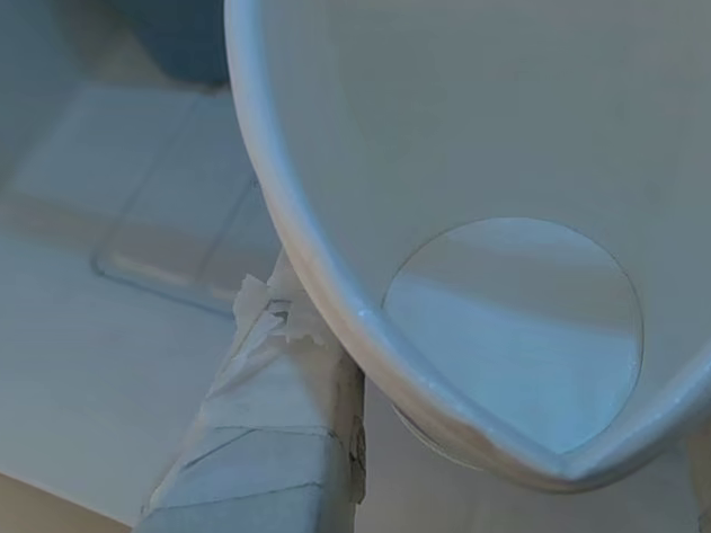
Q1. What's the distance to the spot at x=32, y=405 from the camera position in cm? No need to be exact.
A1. 20

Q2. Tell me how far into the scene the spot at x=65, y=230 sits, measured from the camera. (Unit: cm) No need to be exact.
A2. 22

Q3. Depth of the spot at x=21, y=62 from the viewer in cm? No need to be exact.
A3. 23

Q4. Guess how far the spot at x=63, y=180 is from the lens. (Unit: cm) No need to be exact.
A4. 23

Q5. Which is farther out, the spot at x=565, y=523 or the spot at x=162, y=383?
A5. spot at x=162, y=383

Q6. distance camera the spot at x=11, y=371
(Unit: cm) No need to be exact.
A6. 20

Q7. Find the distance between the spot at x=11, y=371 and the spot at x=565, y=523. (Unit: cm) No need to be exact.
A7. 14

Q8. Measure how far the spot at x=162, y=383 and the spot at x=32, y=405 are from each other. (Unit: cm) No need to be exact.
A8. 3

